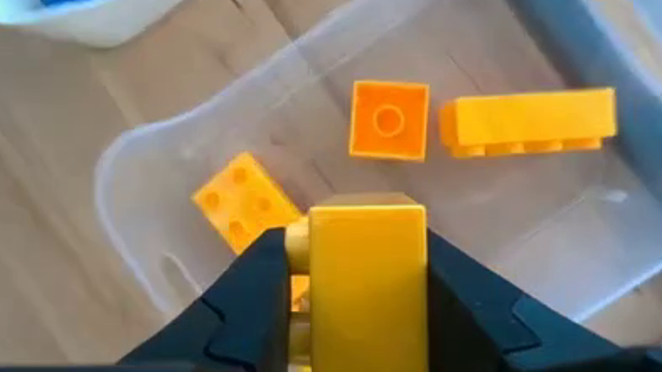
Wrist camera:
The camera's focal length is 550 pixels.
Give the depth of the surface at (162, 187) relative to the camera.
Approximately 26.5 centimeters.
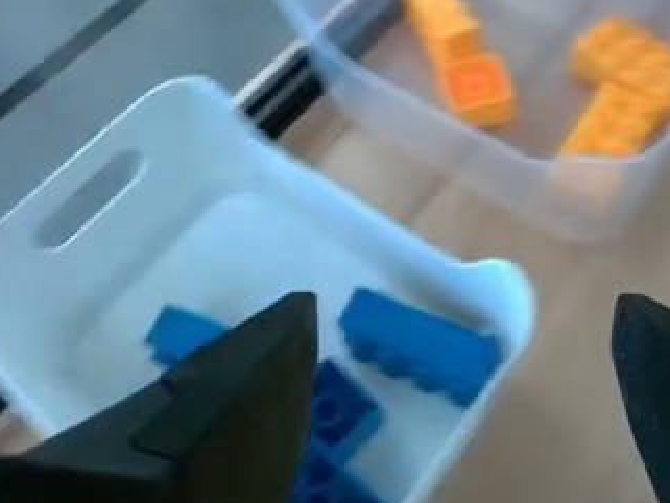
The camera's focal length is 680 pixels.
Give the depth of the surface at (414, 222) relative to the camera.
Approximately 33.3 centimeters.
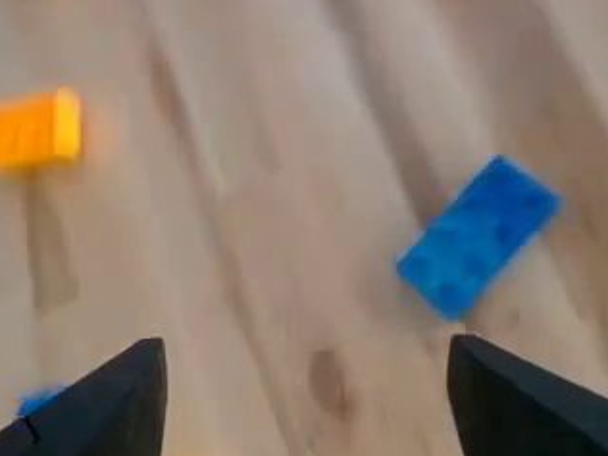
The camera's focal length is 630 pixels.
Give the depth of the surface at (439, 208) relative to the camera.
Approximately 28.9 centimeters.
